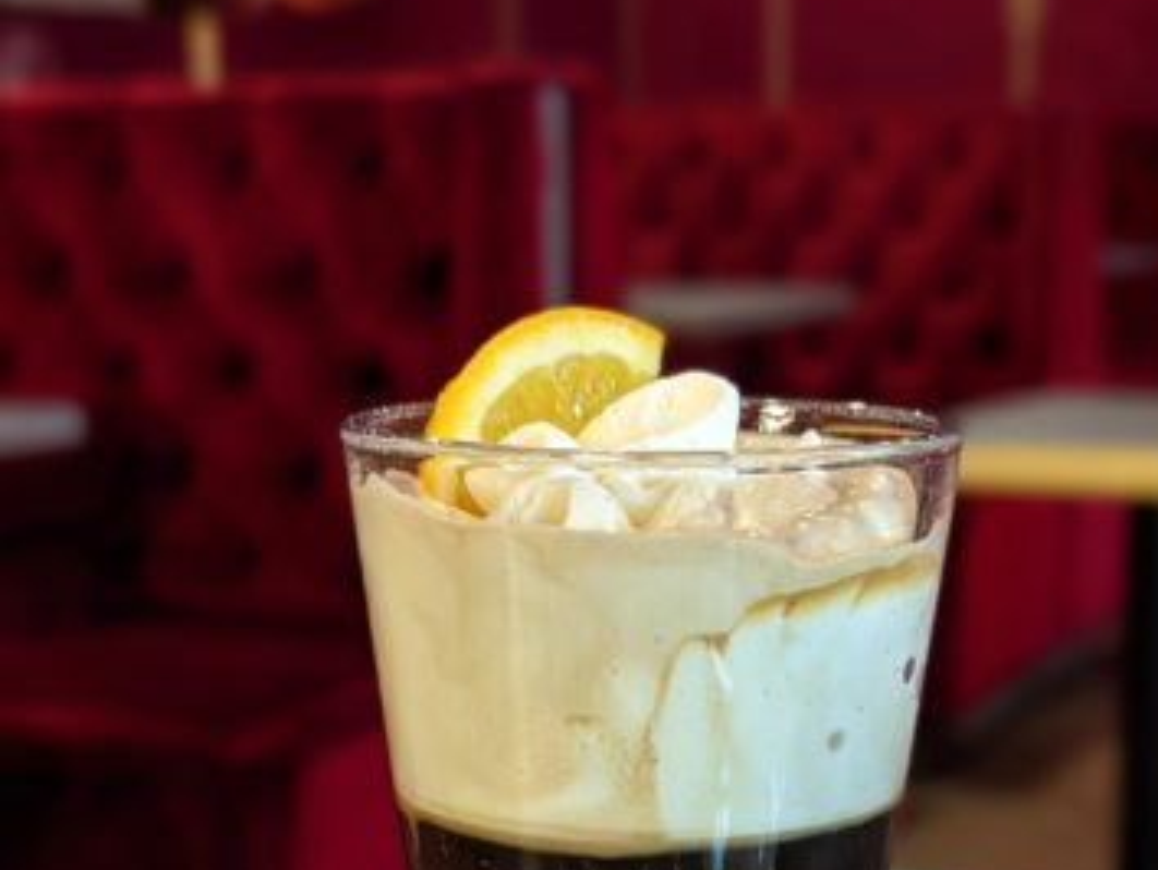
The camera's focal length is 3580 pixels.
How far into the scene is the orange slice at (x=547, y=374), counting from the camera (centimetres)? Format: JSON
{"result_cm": 49.2}
